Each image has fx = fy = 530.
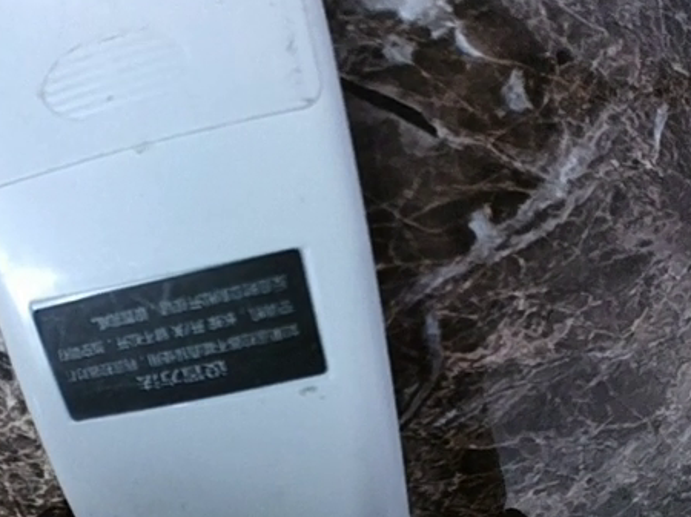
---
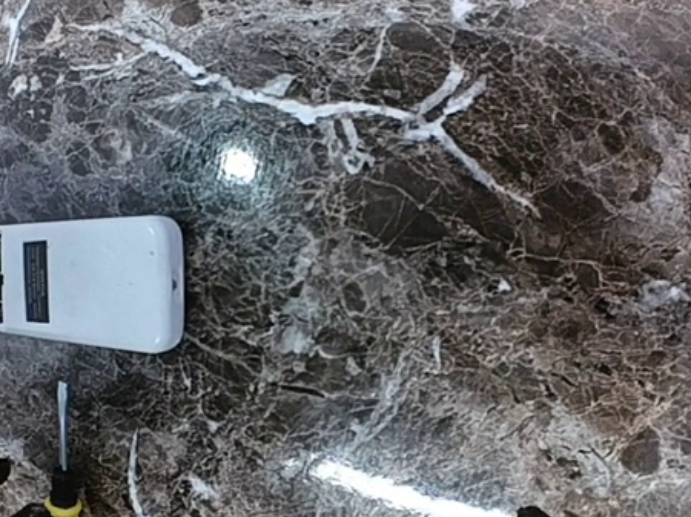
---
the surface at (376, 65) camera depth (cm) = 18
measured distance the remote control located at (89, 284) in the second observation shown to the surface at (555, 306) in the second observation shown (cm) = 18
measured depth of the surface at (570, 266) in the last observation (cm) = 16
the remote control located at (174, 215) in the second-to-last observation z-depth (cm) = 6
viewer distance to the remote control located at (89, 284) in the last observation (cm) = 20
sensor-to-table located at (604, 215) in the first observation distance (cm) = 9
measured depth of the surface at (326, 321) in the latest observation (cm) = 19
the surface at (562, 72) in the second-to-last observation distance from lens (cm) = 8
